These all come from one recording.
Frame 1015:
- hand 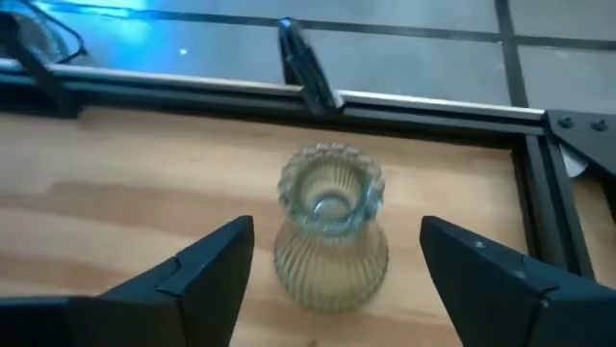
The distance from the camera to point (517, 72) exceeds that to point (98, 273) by 120.8 cm.
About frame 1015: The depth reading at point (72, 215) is 22.1 cm.
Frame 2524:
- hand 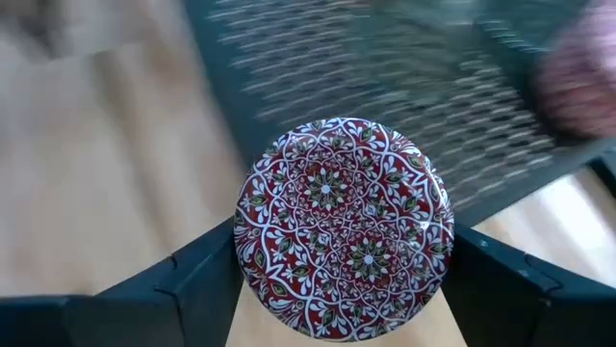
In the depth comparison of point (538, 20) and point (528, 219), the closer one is point (538, 20).
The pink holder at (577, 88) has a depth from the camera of 15.7 cm.
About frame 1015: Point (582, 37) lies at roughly 153.1 cm from the camera.
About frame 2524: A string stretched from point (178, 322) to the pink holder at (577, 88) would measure 20.0 cm.
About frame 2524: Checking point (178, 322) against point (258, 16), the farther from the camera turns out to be point (258, 16).
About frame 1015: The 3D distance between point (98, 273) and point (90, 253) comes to 1.7 cm.
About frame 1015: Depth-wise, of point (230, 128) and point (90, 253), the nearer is point (90, 253).
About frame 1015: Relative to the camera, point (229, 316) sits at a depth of 8.3 cm.
